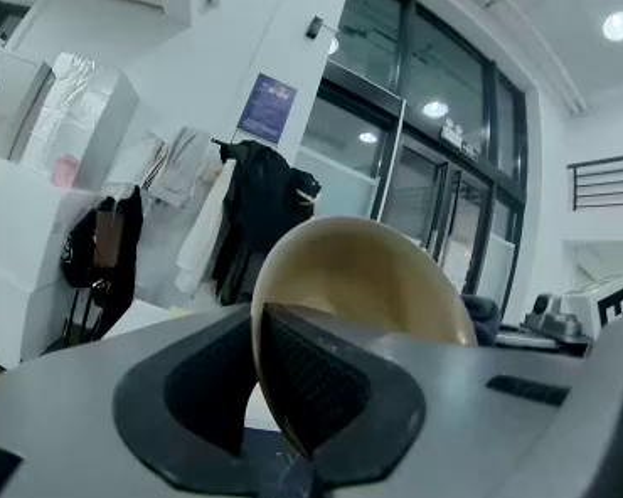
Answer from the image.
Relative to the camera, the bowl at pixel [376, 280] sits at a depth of 15.4 cm.
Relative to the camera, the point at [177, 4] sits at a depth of 97.5 cm.
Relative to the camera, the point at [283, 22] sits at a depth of 142.6 cm.
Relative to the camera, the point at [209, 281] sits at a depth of 149.0 cm.
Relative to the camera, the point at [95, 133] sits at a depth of 84.6 cm.
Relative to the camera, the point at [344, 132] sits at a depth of 221.2 cm.
